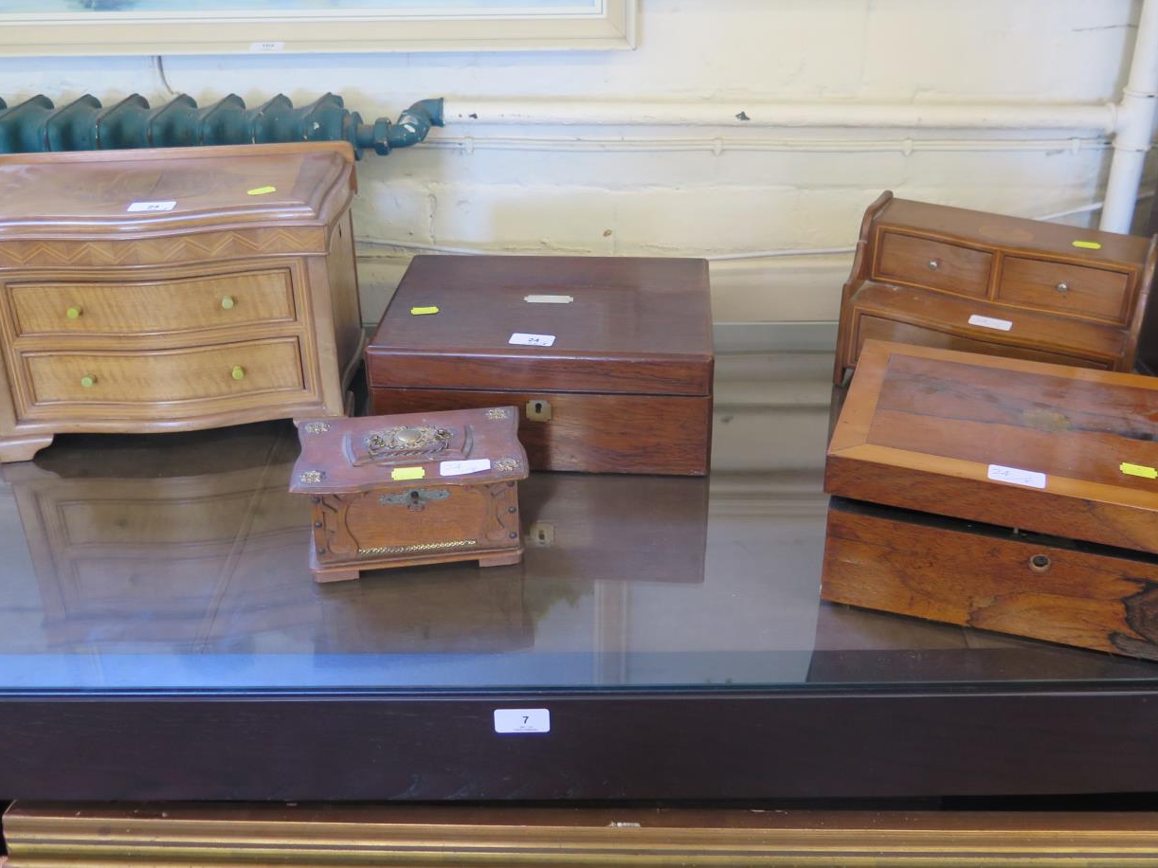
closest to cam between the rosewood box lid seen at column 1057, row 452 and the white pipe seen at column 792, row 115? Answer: The rosewood box lid.
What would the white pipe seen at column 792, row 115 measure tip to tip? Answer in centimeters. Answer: Around 60 centimeters.
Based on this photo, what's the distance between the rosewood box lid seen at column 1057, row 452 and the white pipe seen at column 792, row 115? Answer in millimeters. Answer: Around 470 millimeters.
